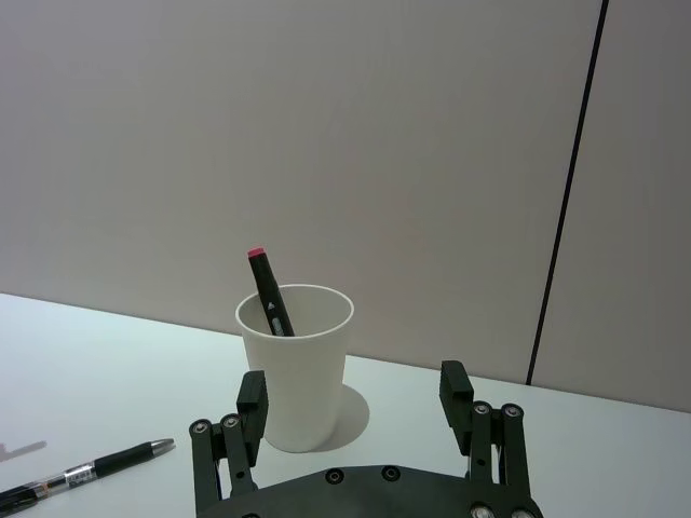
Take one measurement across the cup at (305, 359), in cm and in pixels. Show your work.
Physical span ≈ 12.7 cm
Edge pixels: (288, 285), (325, 439)
Apparent span = √((325 − 288)² + (439 − 285)²) = 158 px
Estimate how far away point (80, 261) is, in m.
0.531
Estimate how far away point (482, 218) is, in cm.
37.1
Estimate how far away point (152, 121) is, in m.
0.428
